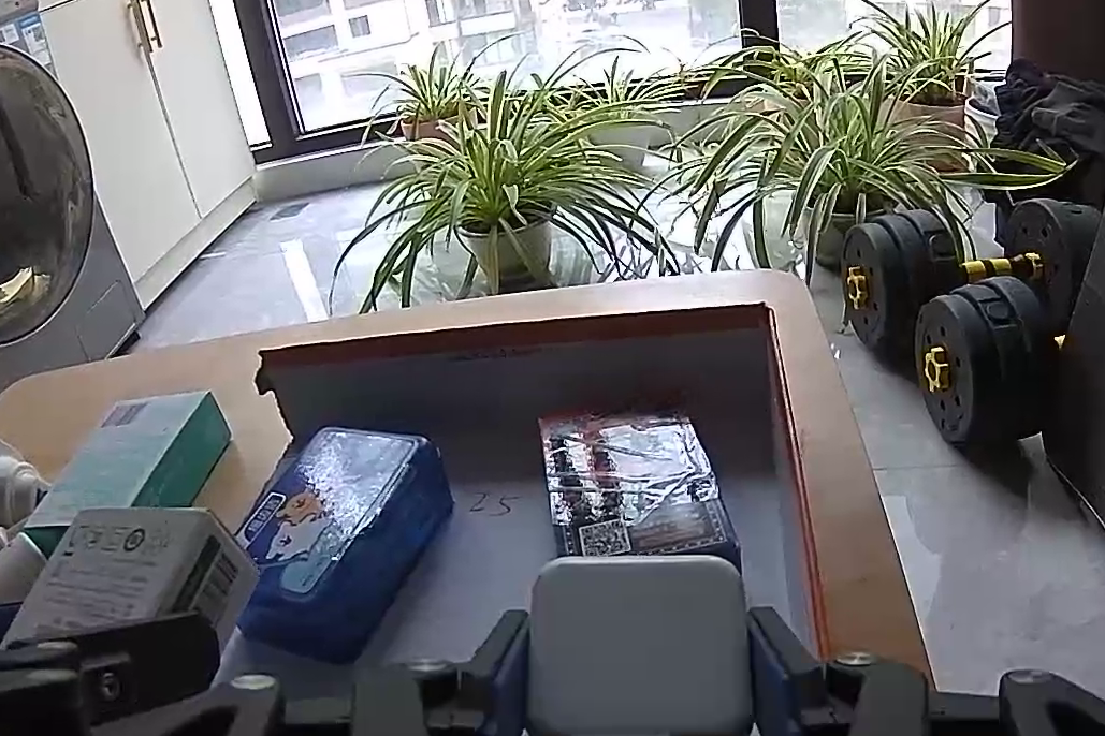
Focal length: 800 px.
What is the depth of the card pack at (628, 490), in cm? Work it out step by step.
Physical size ≈ 6.0 cm
Opposite edges: (547, 493), (717, 488)
Size in pixels = √((717 − 547)² + (493 − 488)²) = 170 px
Distance = focal length × physical size ÷ size in pixels = 800 × 6.0 ÷ 170 = 28.2 cm
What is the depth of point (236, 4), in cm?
161.9
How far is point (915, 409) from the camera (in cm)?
93.9
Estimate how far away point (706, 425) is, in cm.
33.0
